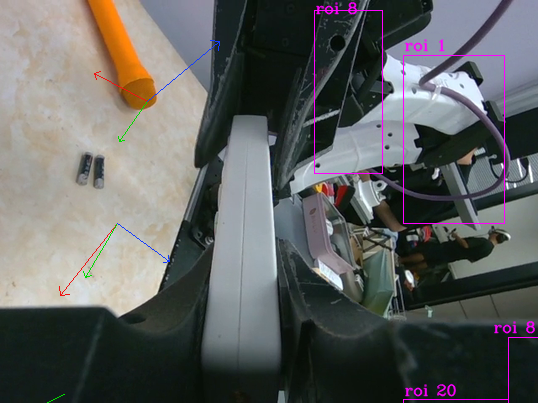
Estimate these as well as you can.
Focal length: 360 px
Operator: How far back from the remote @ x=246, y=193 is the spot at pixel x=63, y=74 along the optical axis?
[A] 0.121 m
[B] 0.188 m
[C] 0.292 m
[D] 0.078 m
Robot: C
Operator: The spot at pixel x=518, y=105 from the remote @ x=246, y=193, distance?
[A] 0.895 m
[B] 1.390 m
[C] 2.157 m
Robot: A
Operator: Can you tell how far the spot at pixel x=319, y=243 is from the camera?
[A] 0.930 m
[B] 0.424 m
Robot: A
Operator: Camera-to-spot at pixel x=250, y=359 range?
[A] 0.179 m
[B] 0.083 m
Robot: B
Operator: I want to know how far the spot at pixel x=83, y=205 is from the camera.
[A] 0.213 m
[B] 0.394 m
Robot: B
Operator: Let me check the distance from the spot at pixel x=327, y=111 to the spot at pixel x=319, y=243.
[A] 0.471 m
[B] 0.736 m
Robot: B
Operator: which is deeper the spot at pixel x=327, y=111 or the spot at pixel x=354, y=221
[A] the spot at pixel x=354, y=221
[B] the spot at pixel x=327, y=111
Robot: A
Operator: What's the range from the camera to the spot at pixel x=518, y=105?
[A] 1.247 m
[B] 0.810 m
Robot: B
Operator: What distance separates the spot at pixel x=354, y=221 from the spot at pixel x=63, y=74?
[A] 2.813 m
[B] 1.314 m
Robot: B
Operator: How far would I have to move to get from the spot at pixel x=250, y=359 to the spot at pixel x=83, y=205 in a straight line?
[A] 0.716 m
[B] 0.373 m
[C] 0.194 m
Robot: B
